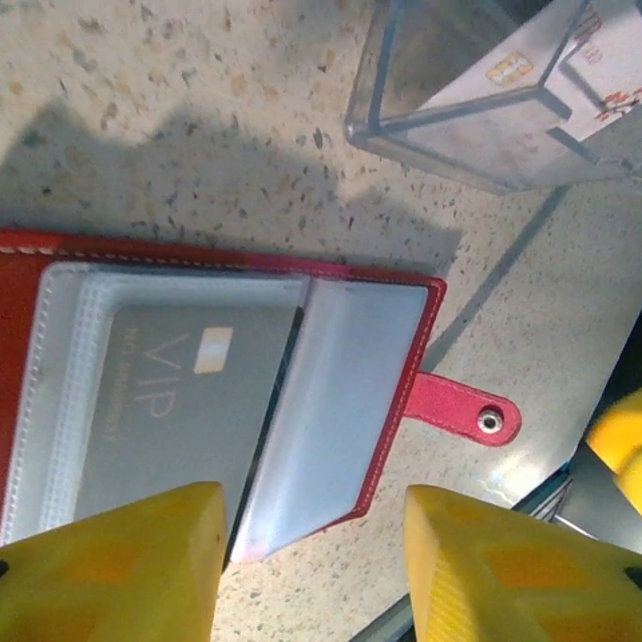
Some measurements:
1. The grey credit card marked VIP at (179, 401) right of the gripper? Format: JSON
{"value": false}
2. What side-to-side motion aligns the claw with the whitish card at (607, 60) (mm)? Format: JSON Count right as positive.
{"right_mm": 78}
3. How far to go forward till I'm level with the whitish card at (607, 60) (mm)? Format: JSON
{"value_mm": 89}
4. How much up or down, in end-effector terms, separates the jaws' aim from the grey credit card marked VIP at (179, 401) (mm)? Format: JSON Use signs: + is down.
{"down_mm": -4}
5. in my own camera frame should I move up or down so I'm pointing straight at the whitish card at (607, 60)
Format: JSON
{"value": "up"}
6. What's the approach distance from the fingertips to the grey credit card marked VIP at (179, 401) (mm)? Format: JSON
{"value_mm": 27}
